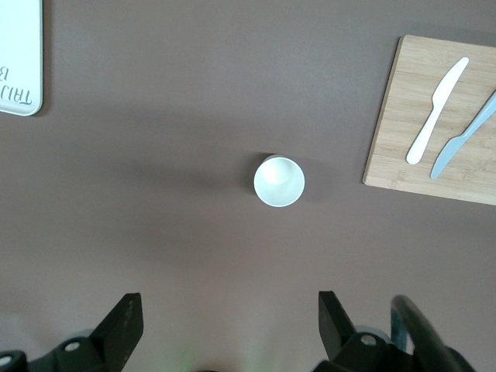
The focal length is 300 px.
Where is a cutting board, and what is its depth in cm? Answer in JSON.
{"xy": [424, 60], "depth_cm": 45.9}
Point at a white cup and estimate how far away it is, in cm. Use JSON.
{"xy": [280, 178], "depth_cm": 51.6}
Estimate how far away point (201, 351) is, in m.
0.65
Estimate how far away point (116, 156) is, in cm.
53.2
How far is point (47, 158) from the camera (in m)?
0.54
